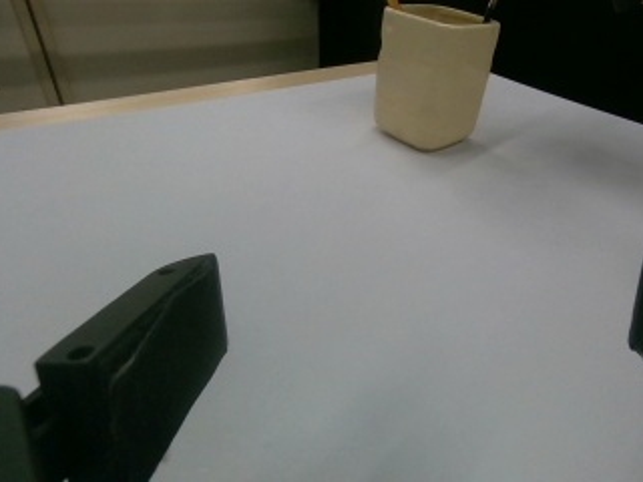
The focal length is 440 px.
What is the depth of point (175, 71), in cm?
143.2
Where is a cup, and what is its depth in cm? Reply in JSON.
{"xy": [439, 43], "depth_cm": 34.4}
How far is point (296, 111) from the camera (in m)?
0.446
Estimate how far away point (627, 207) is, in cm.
36.7
